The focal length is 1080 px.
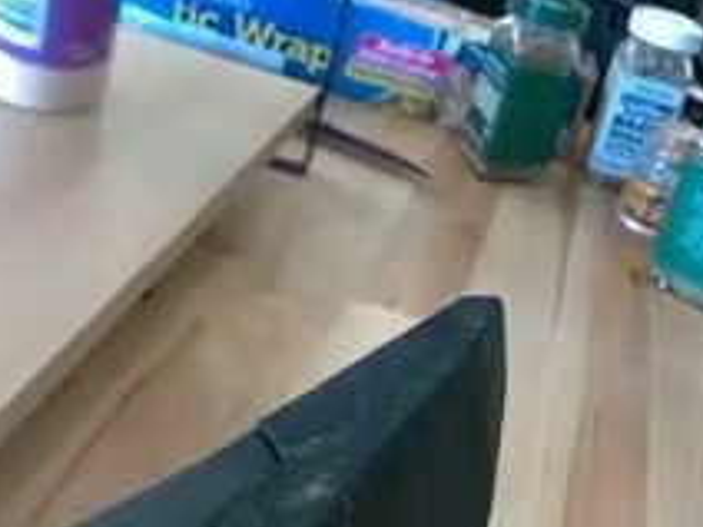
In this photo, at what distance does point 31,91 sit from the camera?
0.45 meters

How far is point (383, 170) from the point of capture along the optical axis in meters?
0.59

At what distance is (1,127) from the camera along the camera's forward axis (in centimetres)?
43.3

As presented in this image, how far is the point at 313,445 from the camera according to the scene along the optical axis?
0.07 meters

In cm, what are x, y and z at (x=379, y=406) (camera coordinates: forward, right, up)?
(8.1, 0.2, -1.0)

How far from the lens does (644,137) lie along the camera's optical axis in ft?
2.03

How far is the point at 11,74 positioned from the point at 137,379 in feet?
0.45

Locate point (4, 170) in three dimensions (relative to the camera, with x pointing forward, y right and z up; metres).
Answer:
(0.407, -0.114, 0.033)

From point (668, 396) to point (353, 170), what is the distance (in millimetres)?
214

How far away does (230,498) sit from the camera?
69mm

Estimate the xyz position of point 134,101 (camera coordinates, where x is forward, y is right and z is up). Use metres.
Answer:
(0.482, -0.087, 0.069)

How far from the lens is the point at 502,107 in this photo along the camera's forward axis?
58.9 cm

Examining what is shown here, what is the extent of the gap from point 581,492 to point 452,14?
369 mm

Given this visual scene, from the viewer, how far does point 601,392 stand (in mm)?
441

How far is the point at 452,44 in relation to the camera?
25.39 inches
